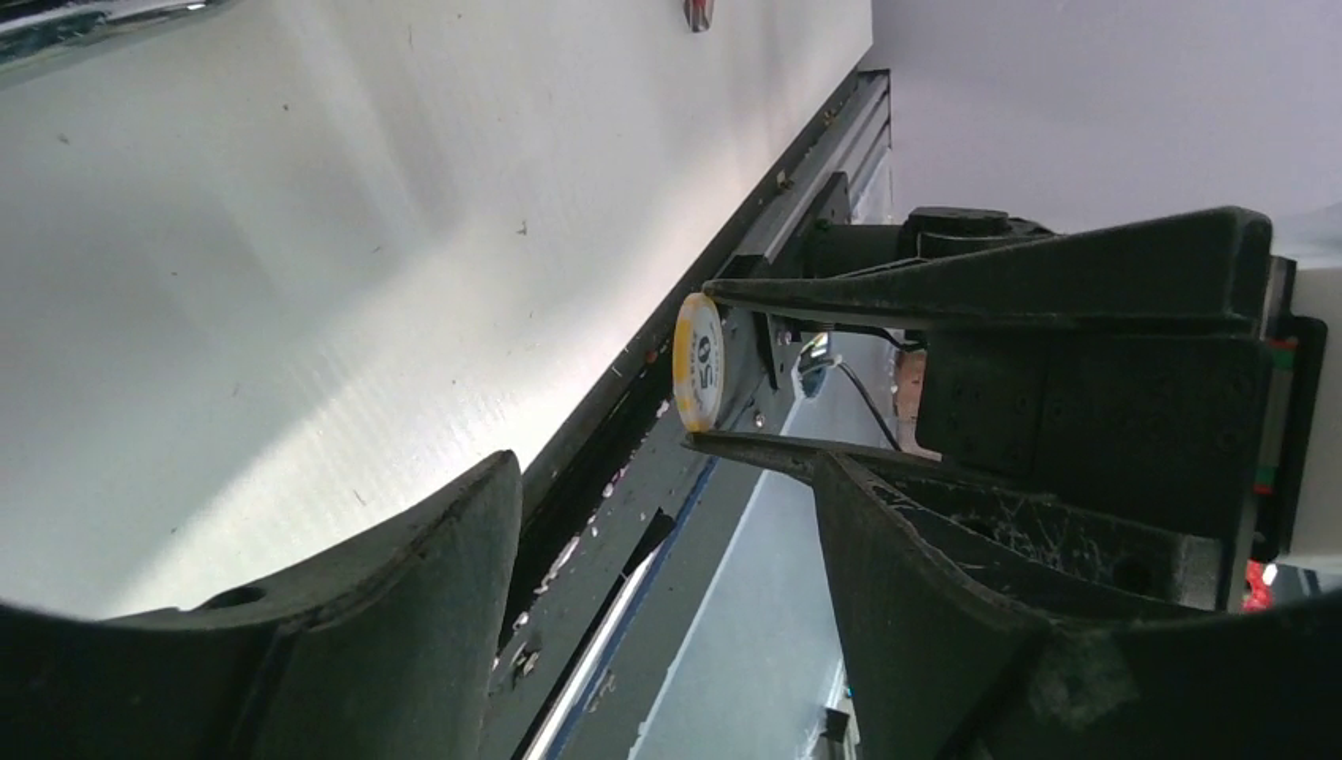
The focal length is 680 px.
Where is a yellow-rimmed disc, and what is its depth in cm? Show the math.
Position in the image: (697, 347)
Opposite edges: (698, 293), (698, 431)
Span in pixels = 431 - 293 = 138 px
Actual span ≈ 3.8 cm
Depth = focal length · actual span / span in pixels = 680 · 3.8 / 138 = 18.7 cm
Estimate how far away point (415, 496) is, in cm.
19.0
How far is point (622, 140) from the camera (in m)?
0.265
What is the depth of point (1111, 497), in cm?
15.4
